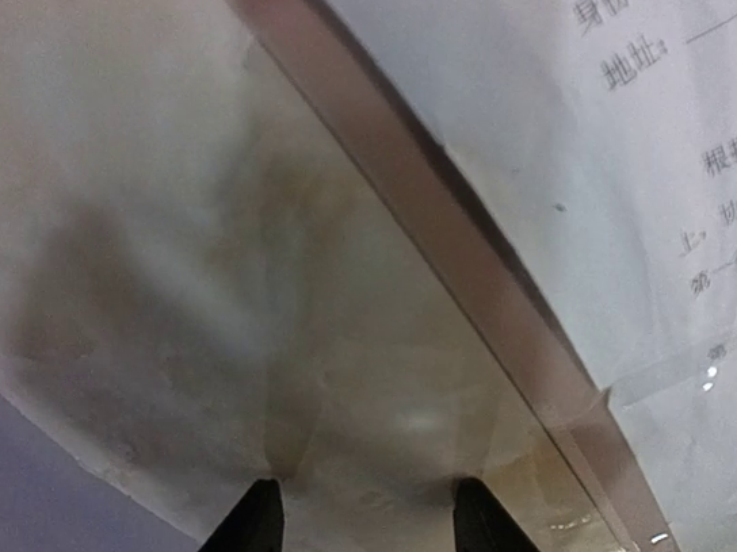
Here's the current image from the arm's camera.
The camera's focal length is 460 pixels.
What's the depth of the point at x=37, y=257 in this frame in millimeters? 69mm.
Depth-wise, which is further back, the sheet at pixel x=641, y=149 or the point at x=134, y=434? The point at x=134, y=434.
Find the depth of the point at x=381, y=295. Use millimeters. 66mm.
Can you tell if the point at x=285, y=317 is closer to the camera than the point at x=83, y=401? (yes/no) Yes.
